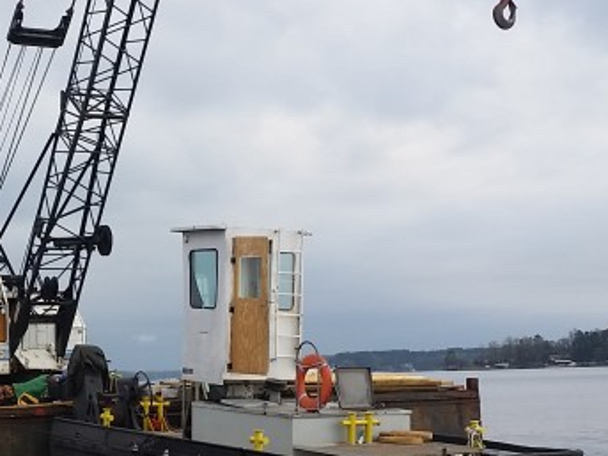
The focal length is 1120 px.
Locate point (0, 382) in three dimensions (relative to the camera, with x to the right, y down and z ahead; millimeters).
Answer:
(-6482, 3306, 23250)

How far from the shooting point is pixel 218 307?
18.4 metres

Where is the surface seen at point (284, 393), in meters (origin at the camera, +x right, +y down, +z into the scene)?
(-0.33, 2.70, 18.31)

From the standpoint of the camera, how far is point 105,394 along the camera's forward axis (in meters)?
18.3

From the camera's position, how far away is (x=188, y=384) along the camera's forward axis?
1841cm

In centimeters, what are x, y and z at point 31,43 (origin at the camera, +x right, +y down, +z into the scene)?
(-685, -465, 2789)

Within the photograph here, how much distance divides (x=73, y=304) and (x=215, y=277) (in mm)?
8470

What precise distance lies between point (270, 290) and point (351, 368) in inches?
116

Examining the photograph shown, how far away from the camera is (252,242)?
60.3 ft

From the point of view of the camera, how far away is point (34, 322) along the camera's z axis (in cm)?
2497

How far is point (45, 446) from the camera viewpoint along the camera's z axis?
1877 centimetres

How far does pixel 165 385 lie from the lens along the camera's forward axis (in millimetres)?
19102

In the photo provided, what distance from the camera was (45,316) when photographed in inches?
994

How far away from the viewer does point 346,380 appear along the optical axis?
15.8 metres
